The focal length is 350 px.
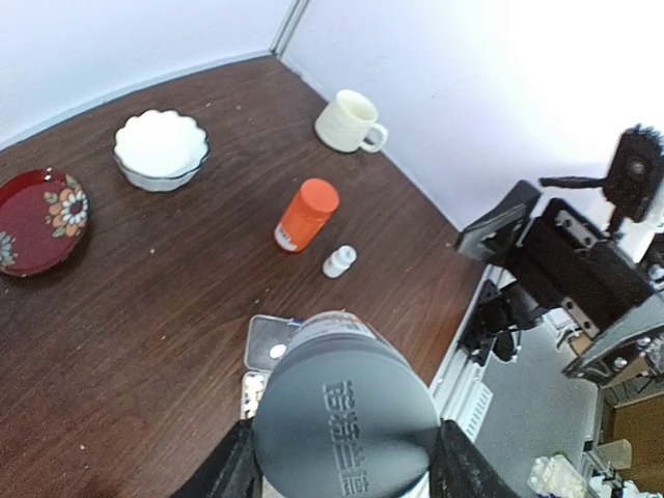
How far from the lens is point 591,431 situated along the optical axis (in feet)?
2.193

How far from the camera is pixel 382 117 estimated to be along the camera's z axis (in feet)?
2.485

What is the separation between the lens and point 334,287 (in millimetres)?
510

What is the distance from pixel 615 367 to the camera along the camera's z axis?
0.163m

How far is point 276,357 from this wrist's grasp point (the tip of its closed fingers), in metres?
0.331

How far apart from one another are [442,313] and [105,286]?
52.2cm

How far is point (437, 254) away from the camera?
2.166ft

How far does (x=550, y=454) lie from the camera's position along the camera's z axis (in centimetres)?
56.3

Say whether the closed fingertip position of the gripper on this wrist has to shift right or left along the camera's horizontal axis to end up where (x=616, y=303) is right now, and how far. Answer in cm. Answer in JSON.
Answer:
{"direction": "right", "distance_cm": 17.3}

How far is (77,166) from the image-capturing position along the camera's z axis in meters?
0.388

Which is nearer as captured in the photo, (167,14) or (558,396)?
(167,14)

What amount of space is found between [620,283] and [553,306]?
0.055m

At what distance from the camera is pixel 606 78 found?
0.445 metres

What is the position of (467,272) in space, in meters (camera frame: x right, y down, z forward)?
(0.257, 0.027, 0.683)

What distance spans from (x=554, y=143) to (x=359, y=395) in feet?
2.267

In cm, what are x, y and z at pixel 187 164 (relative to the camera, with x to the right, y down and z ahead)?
(-22.3, -13.7, 45.8)

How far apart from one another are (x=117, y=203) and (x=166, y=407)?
271 mm

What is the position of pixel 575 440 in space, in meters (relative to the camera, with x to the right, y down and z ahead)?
(0.551, 0.427, 0.622)

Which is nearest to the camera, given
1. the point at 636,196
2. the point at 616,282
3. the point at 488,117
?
the point at 636,196

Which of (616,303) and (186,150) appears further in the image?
(186,150)

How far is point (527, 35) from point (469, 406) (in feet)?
2.194

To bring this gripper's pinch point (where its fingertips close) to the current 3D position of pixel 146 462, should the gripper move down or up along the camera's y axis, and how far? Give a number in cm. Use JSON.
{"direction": "down", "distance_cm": 16.2}

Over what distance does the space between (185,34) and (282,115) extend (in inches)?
10.02

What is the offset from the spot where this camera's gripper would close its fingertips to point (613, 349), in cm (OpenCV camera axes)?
(13.9, -0.7, 4.5)

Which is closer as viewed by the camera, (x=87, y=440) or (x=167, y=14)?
(x=87, y=440)

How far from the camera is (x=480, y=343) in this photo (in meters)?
0.589

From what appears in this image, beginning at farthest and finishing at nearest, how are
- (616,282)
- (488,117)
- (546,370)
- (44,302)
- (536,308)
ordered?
(546,370), (488,117), (536,308), (44,302), (616,282)
